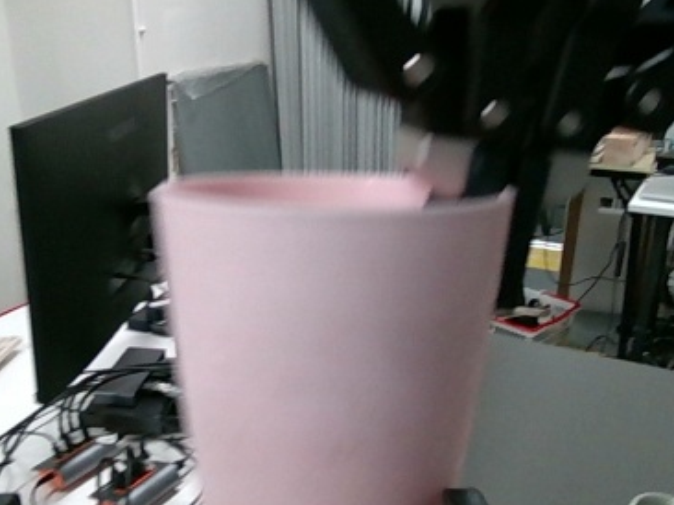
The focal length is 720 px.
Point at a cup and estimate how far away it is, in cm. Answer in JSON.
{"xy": [321, 369], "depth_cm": 13.2}
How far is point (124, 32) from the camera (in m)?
2.28
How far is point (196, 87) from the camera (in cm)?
229.4
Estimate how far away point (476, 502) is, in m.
0.14
